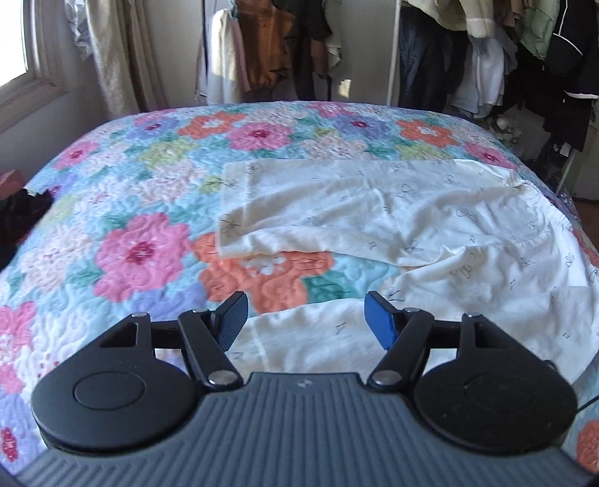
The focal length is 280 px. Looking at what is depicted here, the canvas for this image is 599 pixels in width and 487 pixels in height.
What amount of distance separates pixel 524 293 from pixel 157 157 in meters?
0.734

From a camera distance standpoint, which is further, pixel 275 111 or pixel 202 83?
pixel 202 83

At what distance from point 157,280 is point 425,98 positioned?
3.897ft

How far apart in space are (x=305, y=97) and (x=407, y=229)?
0.895m

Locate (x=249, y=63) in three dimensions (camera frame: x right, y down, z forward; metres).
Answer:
(-0.215, -0.680, 0.972)

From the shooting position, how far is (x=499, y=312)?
0.866 ft

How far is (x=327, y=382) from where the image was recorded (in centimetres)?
6.0

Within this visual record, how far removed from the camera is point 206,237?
37.0cm

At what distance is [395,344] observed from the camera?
2.97 inches

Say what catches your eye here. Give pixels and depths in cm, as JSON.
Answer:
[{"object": "flowered quilt", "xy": [142, 255], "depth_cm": 34.3}]

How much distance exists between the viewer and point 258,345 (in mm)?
235

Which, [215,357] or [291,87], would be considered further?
[291,87]

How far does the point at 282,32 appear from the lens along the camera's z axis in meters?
0.894

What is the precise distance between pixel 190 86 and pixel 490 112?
1.652 m

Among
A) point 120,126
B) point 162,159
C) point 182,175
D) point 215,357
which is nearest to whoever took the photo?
point 215,357

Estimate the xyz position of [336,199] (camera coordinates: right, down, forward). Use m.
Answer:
(0.053, -0.052, 0.433)

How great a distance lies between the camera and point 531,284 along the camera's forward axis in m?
0.296

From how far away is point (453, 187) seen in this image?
0.469 meters
